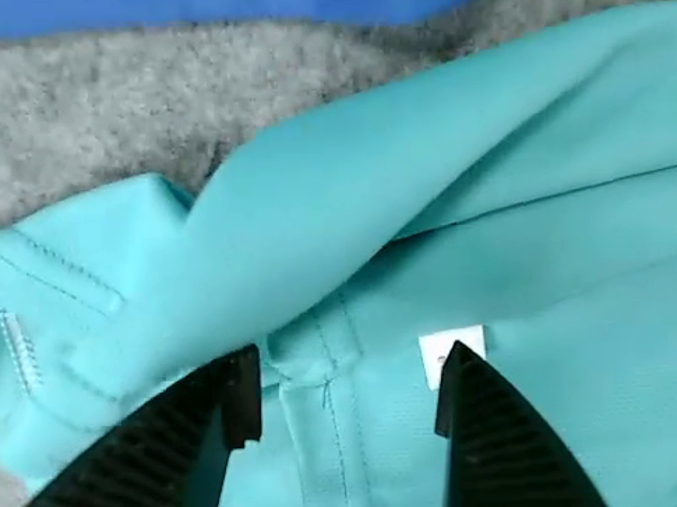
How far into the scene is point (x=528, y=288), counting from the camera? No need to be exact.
around 6 inches
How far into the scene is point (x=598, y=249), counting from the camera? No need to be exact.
around 6 inches
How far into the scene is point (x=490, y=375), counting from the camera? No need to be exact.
around 5 inches
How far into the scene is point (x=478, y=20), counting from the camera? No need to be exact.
around 6 inches
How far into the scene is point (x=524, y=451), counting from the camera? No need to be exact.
around 4 inches
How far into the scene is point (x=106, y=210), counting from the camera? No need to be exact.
around 5 inches
